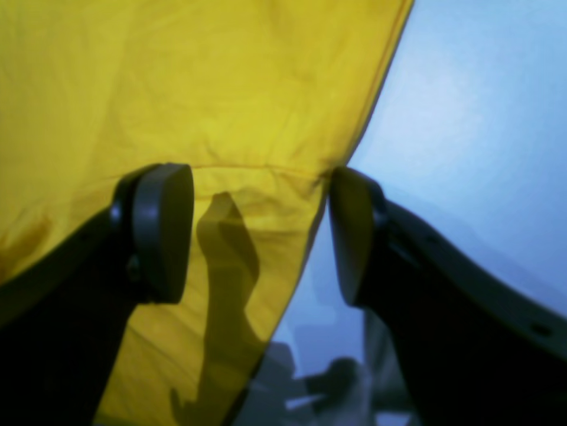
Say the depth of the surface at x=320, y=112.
Approximately 14.5 centimeters.

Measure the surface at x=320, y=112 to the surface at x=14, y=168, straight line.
Approximately 25.3 centimeters.

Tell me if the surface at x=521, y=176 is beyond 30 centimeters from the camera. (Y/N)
N.

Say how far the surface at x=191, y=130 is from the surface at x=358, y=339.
Approximately 13.4 centimeters.

